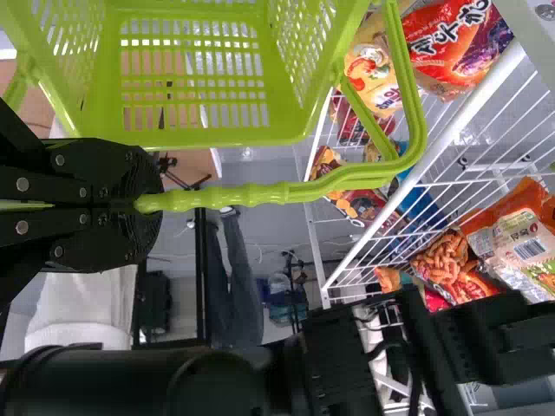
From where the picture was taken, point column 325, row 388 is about 234 mm away.
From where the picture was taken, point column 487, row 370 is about 223 mm away.
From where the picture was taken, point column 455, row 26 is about 380 mm away.
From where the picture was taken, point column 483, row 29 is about 380 mm away.
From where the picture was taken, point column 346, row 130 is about 767 mm away.
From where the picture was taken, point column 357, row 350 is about 242 mm away.
